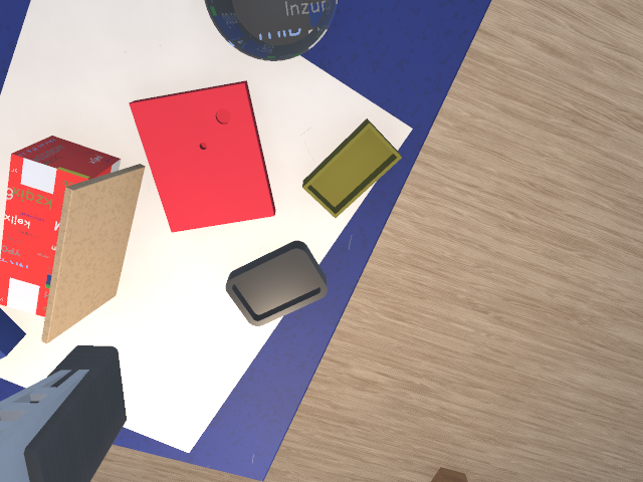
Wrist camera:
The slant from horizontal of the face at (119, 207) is 75°.
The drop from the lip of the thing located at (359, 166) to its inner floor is 17 mm.
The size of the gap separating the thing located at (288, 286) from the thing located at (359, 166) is 43 mm.
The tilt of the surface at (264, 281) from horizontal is 0°.
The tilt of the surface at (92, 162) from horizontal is 90°.
